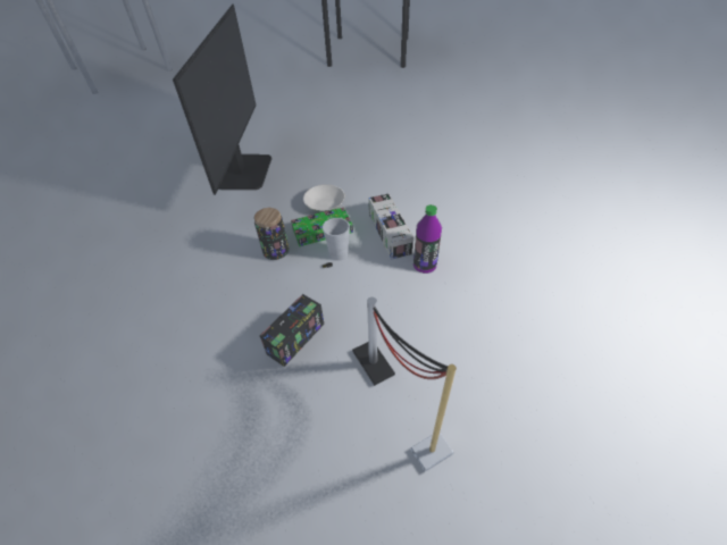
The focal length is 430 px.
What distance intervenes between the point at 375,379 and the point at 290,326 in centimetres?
23.7

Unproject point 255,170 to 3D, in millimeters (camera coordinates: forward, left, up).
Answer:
(1599, 403, 378)

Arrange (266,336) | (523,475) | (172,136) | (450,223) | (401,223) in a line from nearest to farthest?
(523,475) → (266,336) → (401,223) → (450,223) → (172,136)

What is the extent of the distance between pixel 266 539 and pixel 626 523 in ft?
2.217

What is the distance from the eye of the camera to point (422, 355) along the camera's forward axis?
28.79 inches

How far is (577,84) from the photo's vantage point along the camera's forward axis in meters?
2.014

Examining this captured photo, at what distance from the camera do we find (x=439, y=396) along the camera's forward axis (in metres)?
0.988

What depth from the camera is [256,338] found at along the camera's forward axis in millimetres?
1109

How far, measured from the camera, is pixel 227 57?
55.34 inches

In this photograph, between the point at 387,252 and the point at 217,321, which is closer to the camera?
the point at 217,321

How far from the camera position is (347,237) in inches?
48.41

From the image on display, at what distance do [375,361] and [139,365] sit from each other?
58.6cm

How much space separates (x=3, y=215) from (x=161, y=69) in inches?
46.53

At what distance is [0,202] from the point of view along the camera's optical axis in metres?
1.529

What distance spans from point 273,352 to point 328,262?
34.7cm

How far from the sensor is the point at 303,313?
105.0 centimetres

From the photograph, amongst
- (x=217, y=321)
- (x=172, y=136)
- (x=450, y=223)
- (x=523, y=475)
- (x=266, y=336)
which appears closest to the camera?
(x=523, y=475)

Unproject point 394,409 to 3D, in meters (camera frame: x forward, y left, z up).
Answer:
(0.971, -0.070, -0.309)

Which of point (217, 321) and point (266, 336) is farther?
point (217, 321)

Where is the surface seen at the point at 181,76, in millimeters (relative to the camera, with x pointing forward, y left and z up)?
(1096, 464, 499)

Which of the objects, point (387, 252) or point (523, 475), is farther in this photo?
point (387, 252)

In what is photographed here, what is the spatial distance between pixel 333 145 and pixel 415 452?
122.7 centimetres

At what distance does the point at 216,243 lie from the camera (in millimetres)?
1355
